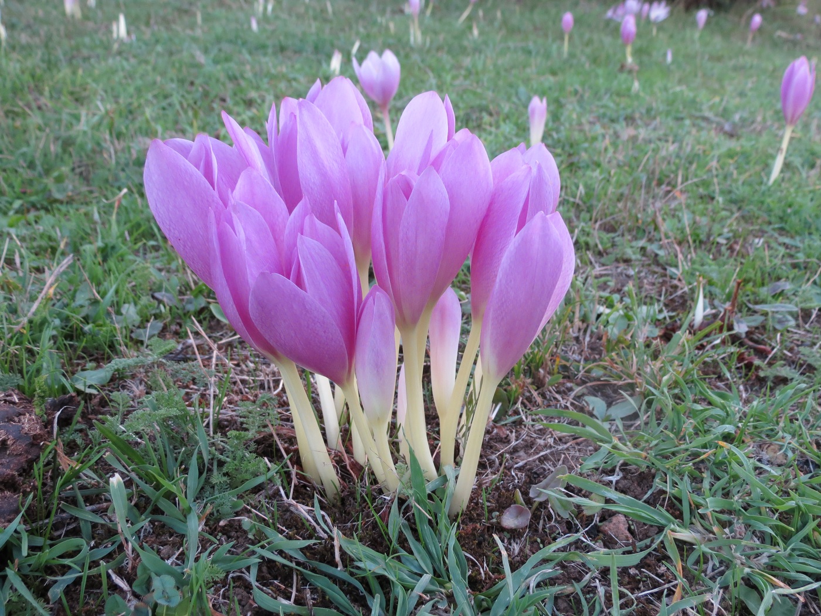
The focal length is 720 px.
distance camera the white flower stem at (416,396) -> 285 mm.
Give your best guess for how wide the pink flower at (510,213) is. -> 37 mm.
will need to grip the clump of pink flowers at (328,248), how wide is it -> 147 mm.
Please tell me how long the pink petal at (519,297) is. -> 59 mm.
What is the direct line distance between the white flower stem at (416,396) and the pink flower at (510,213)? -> 82 mm.
